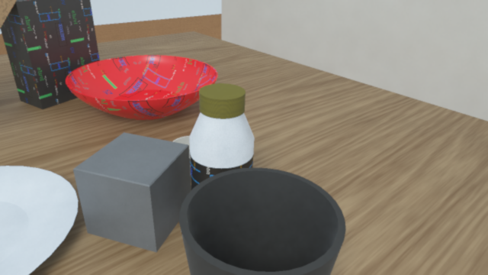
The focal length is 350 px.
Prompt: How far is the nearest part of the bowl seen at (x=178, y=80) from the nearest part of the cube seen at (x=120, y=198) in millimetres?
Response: 94

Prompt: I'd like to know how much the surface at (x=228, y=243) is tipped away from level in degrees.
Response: 83

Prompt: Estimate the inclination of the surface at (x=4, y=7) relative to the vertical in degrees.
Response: 0

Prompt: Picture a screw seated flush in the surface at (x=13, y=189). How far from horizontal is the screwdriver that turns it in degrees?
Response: 66

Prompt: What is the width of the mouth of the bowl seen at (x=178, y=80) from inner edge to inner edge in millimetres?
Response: 183

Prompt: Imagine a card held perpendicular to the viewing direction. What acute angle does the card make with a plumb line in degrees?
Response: 28

